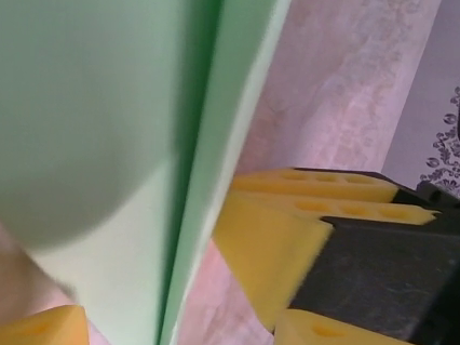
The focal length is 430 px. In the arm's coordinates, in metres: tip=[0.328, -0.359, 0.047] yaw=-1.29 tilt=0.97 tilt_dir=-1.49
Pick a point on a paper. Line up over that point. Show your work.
Paper: at (97, 65)
Spot straight below the gripper: (91, 271)
Error right in the picture: about 0.010 m
Error up in the picture: about 0.050 m
Picture right, in the arm's axes = (cos(yaw), sin(yaw)) = (cos(-1.29), sin(-1.29)) = (0.277, -0.961)
Picture up, in the arm's axes = (-sin(yaw), cos(yaw)) = (0.961, 0.277)
Move = error right * picture right + error up * picture up = 0.010 * (0.277, -0.961) + 0.050 * (0.961, 0.277) = (0.051, 0.004) m
Goal = tip + move = (0.328, -0.359) + (0.051, 0.004) = (0.379, -0.355) m
Distance to move = sqrt(0.051^2 + 0.004^2) = 0.051 m
Lined up before the move (within 0.02 m)? 0.051 >= 0.02, so no
